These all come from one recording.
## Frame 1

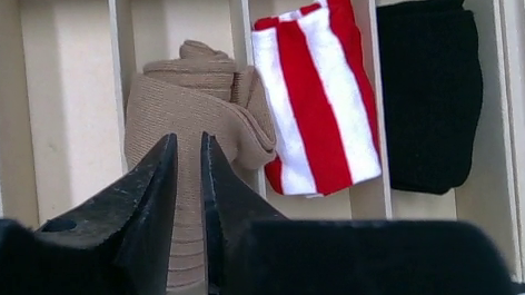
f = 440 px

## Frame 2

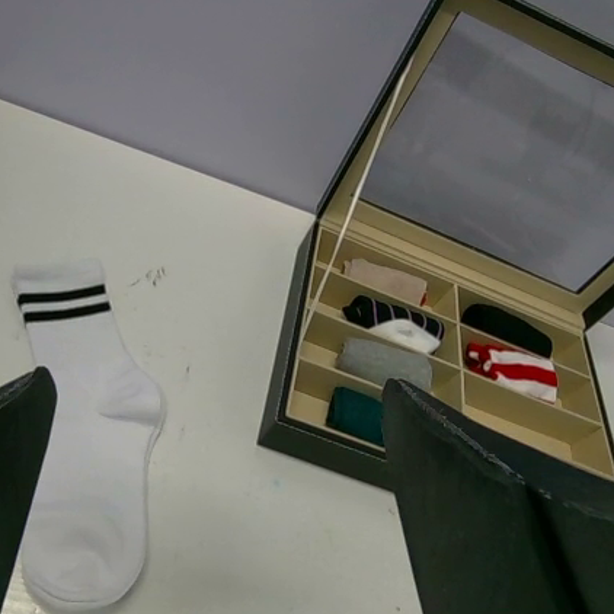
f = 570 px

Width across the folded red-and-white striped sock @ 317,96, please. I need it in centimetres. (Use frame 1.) 4.6 cm
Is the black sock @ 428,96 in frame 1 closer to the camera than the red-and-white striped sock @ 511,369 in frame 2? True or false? true
